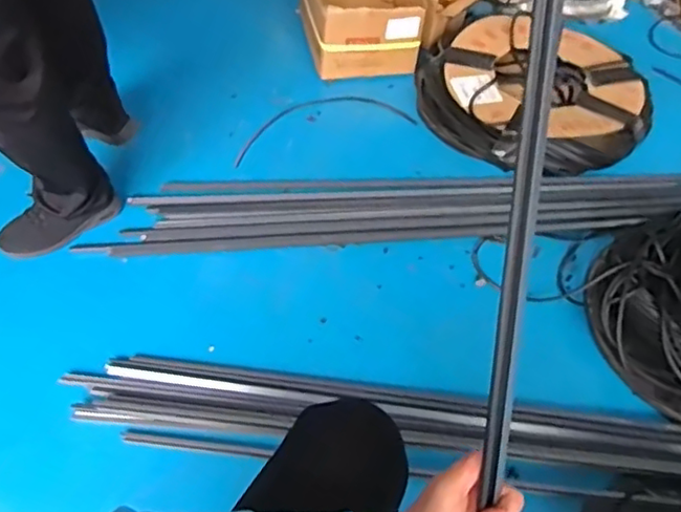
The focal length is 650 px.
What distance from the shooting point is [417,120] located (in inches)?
63.40

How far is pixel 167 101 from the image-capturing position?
1530 millimetres

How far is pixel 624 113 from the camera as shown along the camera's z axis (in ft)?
5.164

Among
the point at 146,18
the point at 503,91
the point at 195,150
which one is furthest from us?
the point at 146,18

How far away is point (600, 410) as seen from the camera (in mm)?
1169

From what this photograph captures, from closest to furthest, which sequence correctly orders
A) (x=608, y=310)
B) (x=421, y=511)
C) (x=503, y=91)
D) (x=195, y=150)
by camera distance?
(x=421, y=511) < (x=608, y=310) < (x=195, y=150) < (x=503, y=91)

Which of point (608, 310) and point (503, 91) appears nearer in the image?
point (608, 310)

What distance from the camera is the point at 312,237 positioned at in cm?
136.0

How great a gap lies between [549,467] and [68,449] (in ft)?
2.568

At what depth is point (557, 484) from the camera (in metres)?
1.072

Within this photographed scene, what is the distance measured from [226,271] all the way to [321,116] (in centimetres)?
52.4

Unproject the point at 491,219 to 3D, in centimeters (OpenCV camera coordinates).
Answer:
(30.9, -7.5, 137.4)

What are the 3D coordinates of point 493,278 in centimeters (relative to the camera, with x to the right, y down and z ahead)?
(29.6, 4.4, 130.1)

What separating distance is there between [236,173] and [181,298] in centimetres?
34.5

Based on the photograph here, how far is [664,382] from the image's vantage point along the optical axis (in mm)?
1169

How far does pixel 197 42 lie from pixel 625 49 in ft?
3.744

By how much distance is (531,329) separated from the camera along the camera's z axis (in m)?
1.243

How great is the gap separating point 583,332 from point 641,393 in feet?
0.460

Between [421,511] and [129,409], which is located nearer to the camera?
[421,511]

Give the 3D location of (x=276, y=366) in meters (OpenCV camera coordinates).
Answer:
(-0.118, 0.198, 1.154)

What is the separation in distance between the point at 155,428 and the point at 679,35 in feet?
5.576

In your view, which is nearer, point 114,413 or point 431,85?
point 114,413

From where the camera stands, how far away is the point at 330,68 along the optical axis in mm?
1638
